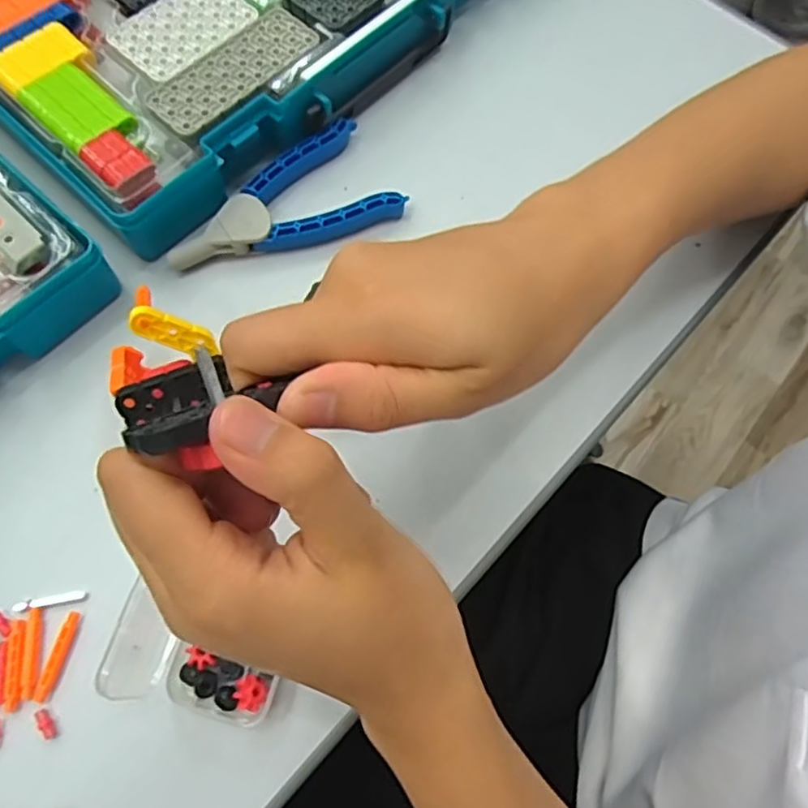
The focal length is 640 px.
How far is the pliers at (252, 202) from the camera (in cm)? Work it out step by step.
Opposite edges: (167, 254), (345, 149)
Real size across the line of sight ≈ 11.6 cm
Size in pixels = √((345 − 167)² + (254 − 149)²) = 207 px
Depth = focal length × real size / size in pixels = 640 × 11.6 / 207 = 35.9 cm
